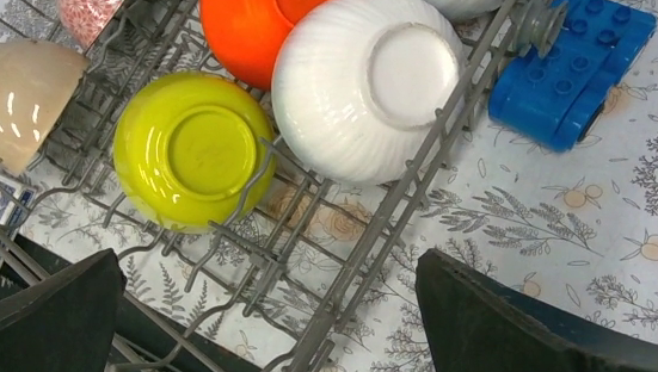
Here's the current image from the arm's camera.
- Given pixel (228, 211) and pixel (78, 75), return the one closer to the camera.
- Pixel (228, 211) is in front.
- Which lies at a shorter distance from the camera: pixel (61, 162) or pixel (345, 51)?
- The nearer one is pixel (345, 51).
- Range to pixel (256, 236)?
- Close to 0.375 m.
- Estimate how far from the lens pixel (351, 143) is.
- Pixel (351, 143) sits about 0.282 m away.
- Pixel (523, 35) — depth?
- Somewhere near 0.273 m.
